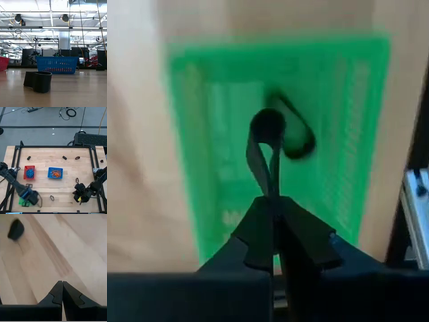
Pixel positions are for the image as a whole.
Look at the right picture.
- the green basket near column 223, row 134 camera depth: 222 mm.
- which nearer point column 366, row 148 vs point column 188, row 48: Point column 188, row 48.
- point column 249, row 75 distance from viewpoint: 205 mm.
